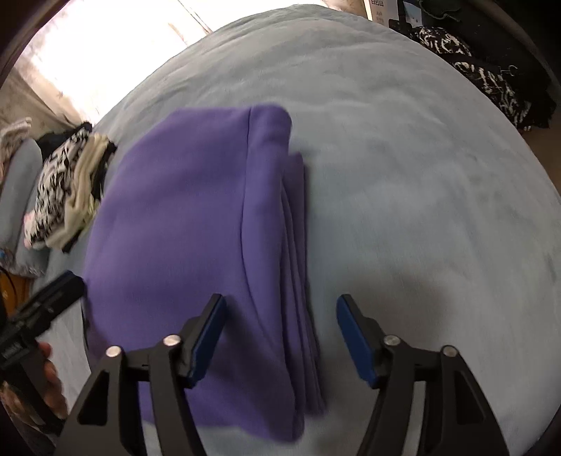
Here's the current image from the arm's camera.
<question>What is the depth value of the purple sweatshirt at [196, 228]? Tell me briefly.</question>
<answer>Roughly 13.5 cm from the viewpoint.</answer>
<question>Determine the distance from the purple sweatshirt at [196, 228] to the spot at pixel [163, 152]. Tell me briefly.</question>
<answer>Straight line: 8.8 cm.</answer>
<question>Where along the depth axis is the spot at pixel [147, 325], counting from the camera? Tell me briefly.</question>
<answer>Around 11.4 cm.</answer>
